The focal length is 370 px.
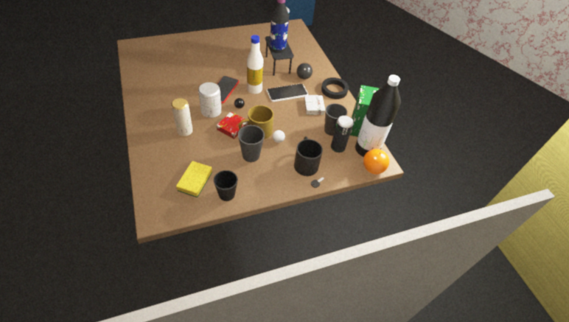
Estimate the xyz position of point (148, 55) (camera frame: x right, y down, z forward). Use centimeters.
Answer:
(-57.5, -44.5, 153.3)

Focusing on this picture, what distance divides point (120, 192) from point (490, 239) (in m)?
1.699

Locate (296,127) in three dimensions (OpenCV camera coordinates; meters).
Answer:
(0.044, -0.124, 1.336)

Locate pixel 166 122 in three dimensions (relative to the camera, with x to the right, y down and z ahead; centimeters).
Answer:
(-42.3, -13.7, 130.0)

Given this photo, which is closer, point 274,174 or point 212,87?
point 274,174

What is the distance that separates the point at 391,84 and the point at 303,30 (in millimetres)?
826

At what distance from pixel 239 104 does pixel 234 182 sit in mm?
365

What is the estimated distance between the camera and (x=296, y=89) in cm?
145.6

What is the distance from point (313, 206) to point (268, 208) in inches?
33.26

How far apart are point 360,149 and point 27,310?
4.956ft

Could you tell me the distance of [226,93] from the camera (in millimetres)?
1411

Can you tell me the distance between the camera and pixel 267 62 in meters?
1.566

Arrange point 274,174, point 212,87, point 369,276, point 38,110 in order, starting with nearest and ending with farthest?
point 369,276, point 274,174, point 212,87, point 38,110

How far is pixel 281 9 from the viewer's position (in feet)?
4.365

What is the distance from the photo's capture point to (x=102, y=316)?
1.522 metres

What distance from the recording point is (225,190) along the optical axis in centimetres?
105.1

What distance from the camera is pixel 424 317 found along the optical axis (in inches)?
64.02

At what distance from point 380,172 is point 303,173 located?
25.2 centimetres

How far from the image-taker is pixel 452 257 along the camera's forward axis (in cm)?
87.2

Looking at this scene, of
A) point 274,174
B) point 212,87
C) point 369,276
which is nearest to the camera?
point 369,276

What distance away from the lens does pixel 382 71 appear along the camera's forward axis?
273.2 cm
